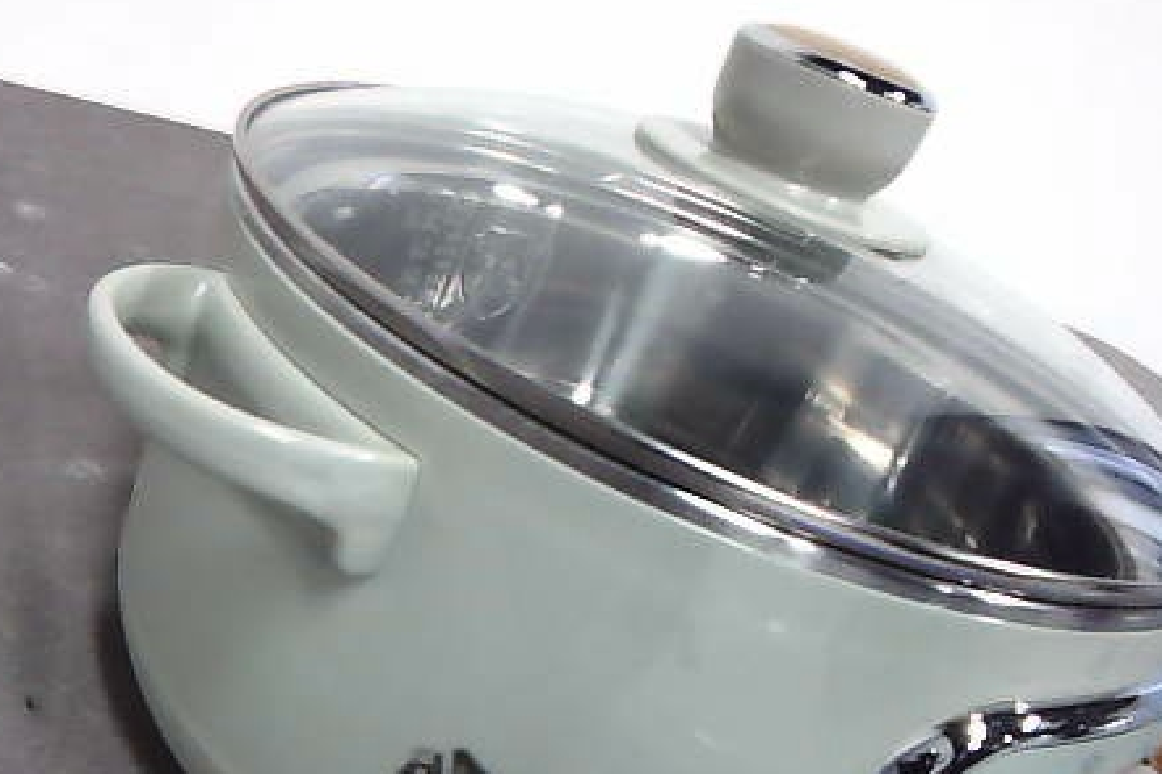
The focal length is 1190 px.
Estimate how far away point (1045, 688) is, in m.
0.209
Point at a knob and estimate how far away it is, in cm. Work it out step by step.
Location: (809, 108)
Endpoints: (723, 71), (913, 154)
Size in the image = √((913 − 723)² + (154 − 71)²) = 207 px
Real size ≈ 4.3 cm
Distance from the camera = focal length × real size / size in the image = 1190 × 4.3 / 207 = 24.7 cm
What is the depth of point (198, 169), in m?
0.666
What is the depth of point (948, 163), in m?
0.960
